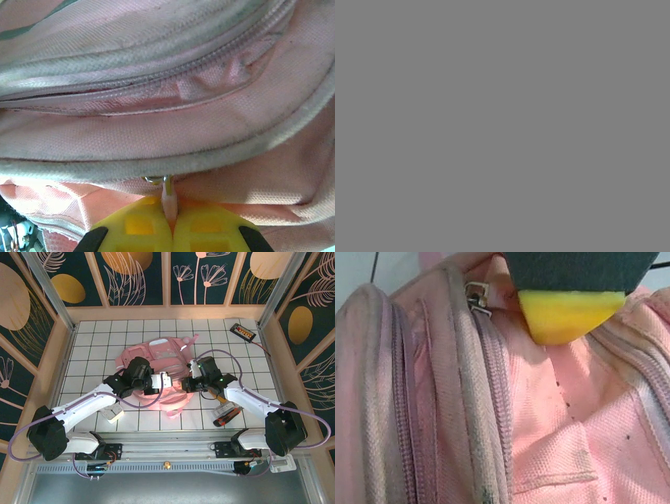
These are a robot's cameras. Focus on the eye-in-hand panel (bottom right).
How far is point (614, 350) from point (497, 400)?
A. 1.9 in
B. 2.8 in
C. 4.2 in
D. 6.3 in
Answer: B. 2.8 in
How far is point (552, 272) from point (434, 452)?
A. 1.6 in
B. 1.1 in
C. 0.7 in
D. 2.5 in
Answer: D. 2.5 in
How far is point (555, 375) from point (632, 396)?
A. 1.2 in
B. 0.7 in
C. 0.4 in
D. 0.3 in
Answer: A. 1.2 in
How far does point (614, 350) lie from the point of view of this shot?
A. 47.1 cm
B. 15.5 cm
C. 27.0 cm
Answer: B. 15.5 cm
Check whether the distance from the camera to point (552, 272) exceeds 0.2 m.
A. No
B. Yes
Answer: A. No
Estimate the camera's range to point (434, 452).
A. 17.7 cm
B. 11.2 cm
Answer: B. 11.2 cm
